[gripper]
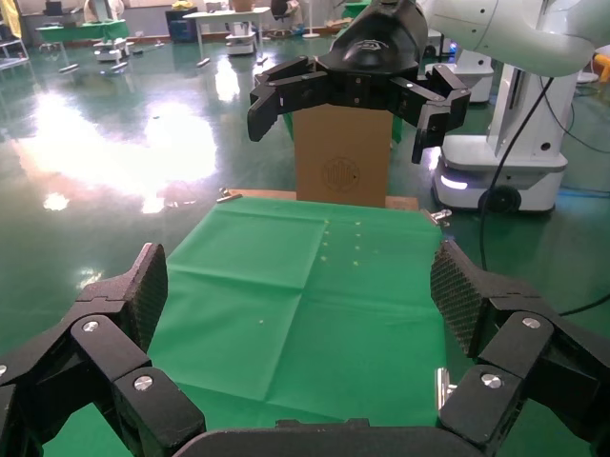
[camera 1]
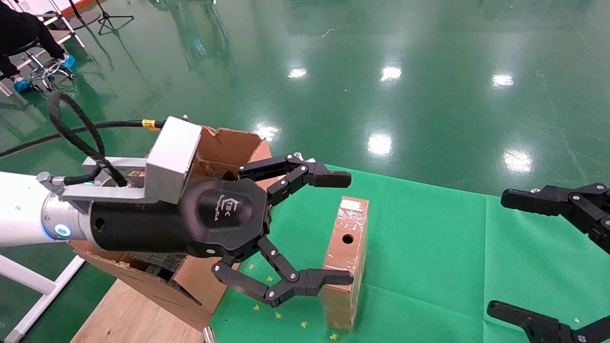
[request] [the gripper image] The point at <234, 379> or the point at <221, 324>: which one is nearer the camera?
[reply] the point at <234, 379>
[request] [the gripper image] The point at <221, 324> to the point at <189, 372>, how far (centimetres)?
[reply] about 11.6 cm
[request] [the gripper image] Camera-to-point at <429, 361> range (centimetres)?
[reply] about 72.0 cm
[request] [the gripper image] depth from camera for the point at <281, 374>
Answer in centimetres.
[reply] about 66.8 cm
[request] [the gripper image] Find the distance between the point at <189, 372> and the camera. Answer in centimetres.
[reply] about 65.5 cm
